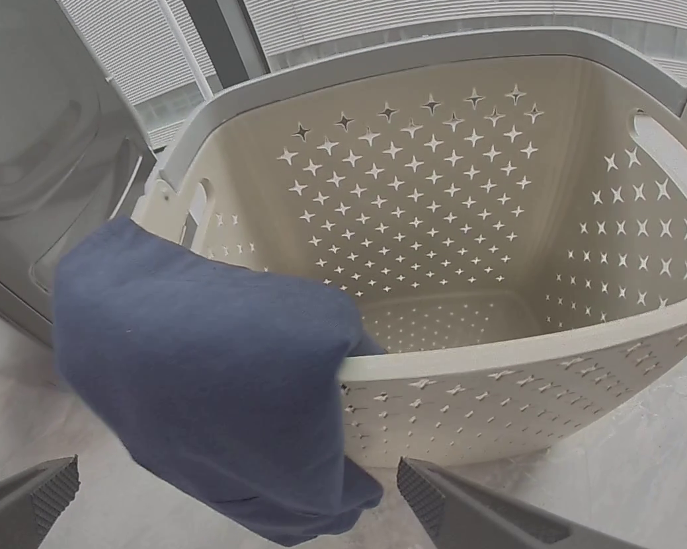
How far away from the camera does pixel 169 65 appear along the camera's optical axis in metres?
0.724

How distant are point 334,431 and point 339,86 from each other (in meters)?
0.273

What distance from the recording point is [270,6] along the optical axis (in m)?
0.666

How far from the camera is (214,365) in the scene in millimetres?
99

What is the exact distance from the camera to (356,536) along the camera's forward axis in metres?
0.337

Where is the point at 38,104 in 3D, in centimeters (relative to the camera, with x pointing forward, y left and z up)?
(27.8, 34.6, 21.9)

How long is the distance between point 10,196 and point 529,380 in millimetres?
464

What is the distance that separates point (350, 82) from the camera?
11.08 inches

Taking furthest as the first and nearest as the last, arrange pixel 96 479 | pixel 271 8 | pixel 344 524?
1. pixel 271 8
2. pixel 96 479
3. pixel 344 524

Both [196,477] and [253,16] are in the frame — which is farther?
[253,16]

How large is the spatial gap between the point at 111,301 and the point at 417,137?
30.1 cm

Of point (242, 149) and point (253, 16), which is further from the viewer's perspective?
point (253, 16)

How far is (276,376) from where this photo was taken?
97mm

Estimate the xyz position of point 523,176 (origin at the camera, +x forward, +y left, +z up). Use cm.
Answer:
(35.7, -19.3, 10.0)

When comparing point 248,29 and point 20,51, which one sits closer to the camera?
point 20,51

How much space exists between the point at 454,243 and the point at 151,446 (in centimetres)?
39.7

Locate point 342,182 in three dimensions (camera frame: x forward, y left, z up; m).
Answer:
(0.357, -0.002, 0.094)

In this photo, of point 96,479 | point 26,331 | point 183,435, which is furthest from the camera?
point 96,479

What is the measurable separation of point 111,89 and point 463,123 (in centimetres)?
48.3

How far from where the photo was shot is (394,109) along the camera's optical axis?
0.303 meters

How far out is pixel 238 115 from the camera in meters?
0.279

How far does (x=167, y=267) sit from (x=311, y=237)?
0.279 meters

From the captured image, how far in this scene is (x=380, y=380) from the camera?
0.452ft
